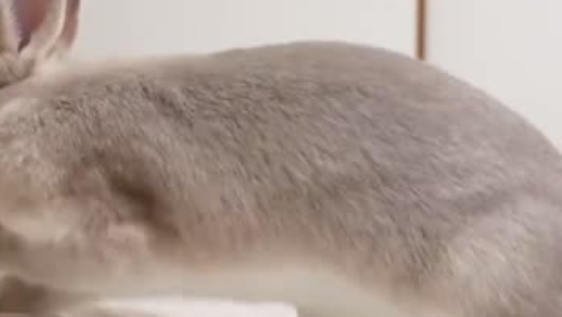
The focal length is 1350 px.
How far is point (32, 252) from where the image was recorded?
37.7 inches

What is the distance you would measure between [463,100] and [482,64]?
1.80 m

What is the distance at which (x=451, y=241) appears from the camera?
2.75ft

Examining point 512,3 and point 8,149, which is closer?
point 8,149

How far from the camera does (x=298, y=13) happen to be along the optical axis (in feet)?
8.52

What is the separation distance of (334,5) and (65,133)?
1.72 metres

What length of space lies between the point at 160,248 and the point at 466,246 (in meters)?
0.21

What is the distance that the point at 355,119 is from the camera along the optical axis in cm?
88

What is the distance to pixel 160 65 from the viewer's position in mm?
973

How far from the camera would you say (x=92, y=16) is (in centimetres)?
252

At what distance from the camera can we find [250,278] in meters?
0.89

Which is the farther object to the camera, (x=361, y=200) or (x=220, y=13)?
(x=220, y=13)

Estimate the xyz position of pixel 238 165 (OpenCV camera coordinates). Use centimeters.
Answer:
(-3, 0, 89)

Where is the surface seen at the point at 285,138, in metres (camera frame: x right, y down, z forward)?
(0.00, -0.01, 0.89)

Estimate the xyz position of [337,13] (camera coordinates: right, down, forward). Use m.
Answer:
(0.11, -0.28, 2.62)

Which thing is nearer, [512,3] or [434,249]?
[434,249]

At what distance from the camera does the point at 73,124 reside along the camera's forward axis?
0.94 m

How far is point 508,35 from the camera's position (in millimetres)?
2669

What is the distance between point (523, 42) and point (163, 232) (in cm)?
188

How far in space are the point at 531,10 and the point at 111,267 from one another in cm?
189

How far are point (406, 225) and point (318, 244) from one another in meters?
0.06
